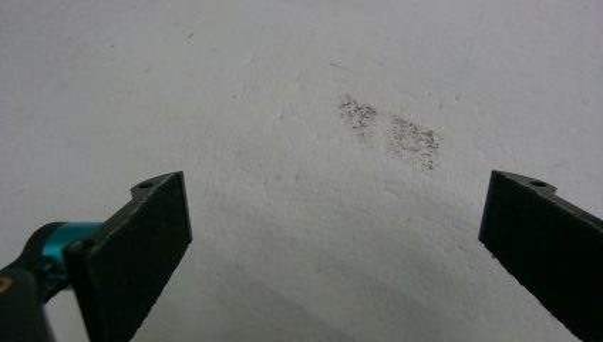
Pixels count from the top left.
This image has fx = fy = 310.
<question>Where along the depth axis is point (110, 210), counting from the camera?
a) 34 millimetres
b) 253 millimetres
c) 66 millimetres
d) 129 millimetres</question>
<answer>d</answer>
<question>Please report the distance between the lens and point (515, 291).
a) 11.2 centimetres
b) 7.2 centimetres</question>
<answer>a</answer>
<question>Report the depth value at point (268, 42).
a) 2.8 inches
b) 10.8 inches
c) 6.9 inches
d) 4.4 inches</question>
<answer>c</answer>
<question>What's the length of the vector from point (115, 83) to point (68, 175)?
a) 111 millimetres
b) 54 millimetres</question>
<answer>b</answer>
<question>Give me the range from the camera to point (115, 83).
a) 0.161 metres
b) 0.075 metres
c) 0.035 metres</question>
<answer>a</answer>
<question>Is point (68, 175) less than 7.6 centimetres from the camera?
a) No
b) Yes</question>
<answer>a</answer>
